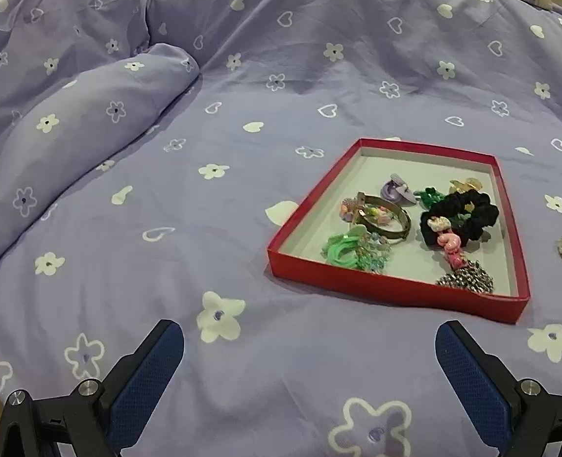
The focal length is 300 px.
Which is nearer in depth, the shallow red tray at [391, 291] or the black scrunchie at [463, 213]? Tell me briefly. -> Going with the shallow red tray.
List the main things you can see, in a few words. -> Bed cover, pillow, open box, hair ties, gripper fingers
Looking at this photo, is point [436, 314] or point [439, 246] farther from where the picture was taken? Tell me briefly. -> The more distant is point [439, 246].
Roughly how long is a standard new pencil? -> A standard new pencil is about 19 centimetres long.
please estimate depth for the point at [451, 250]
(in inches) No need to be exact. Tell me briefly. -> Estimated at 9 inches.
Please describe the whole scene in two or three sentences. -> A shallow white box with red sides sits on a lavender fabric printed with flowers and hearts. Inside are hair ties and other small items in black, pink, green, brown and silver. A matching pillow lies at the upper left, and two dark blue gripper fingers reach in from the bottom corners.
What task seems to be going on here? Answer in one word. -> Sorting
